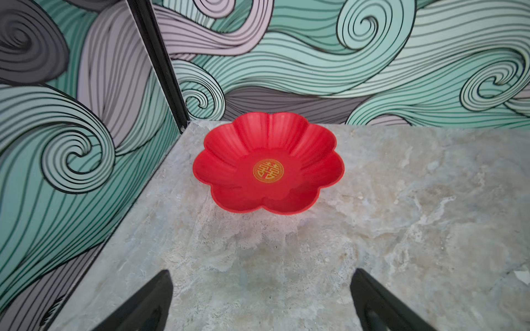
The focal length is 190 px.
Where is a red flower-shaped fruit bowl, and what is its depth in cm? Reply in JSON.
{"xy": [267, 161], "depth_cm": 38.9}
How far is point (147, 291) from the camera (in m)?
0.076
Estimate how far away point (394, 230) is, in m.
0.273
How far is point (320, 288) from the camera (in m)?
0.228
